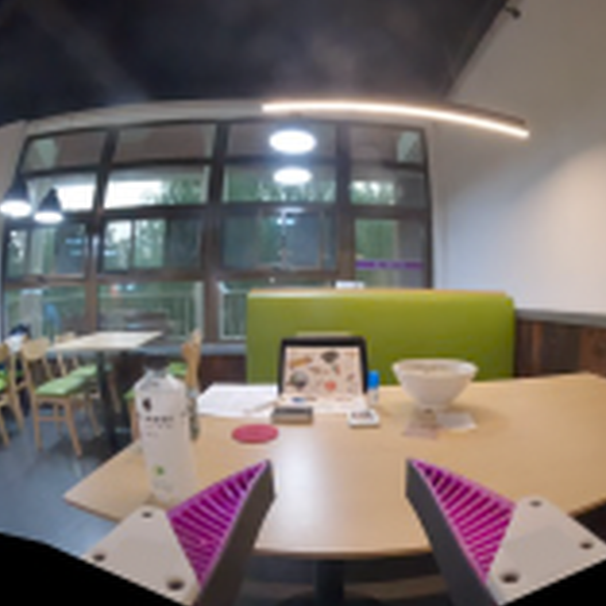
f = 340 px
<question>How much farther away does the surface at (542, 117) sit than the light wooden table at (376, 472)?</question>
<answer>28.0 in</answer>
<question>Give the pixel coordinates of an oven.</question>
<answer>Oven not visible</answer>
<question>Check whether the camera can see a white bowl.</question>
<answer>Yes</answer>
